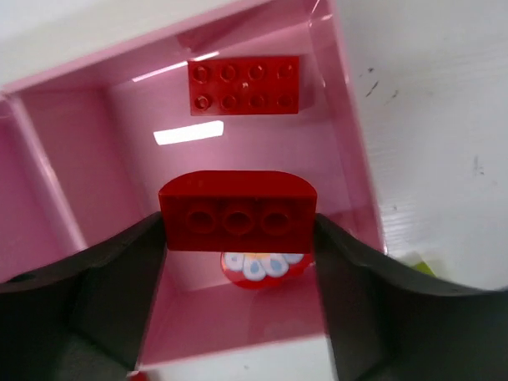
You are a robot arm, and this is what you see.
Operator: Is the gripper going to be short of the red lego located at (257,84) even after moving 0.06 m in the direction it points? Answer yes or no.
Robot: yes
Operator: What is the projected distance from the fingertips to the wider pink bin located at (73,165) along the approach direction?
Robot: The wider pink bin located at (73,165): 0.034 m.
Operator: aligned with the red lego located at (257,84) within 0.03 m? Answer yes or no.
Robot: yes
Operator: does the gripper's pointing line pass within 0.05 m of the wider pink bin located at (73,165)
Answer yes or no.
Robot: no
